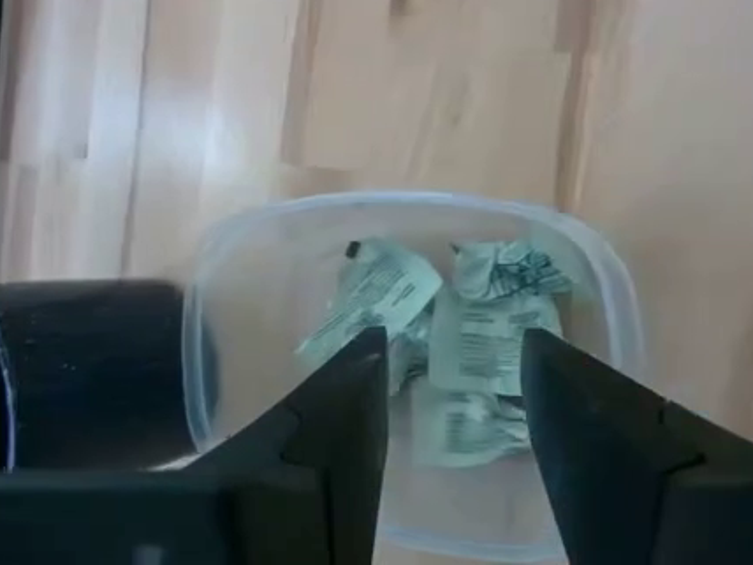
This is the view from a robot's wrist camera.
I need the distance between the fingertips and the black cup located at (34, 377). Tell me briefly.
=> Distance is 15.1 cm.
